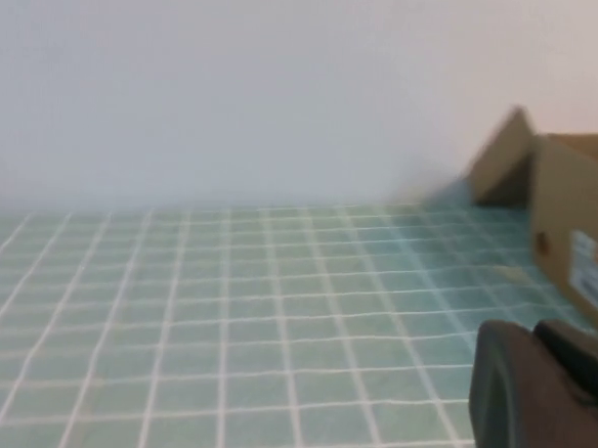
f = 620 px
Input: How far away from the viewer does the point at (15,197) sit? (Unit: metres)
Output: 0.695 m
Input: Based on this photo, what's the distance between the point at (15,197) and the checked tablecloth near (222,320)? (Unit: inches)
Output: 13.6 in
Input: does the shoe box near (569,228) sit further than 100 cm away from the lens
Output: no
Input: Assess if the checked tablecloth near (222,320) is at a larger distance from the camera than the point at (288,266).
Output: no
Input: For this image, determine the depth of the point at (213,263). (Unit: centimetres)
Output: 59.1 cm
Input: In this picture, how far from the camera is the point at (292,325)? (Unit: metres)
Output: 0.486 m
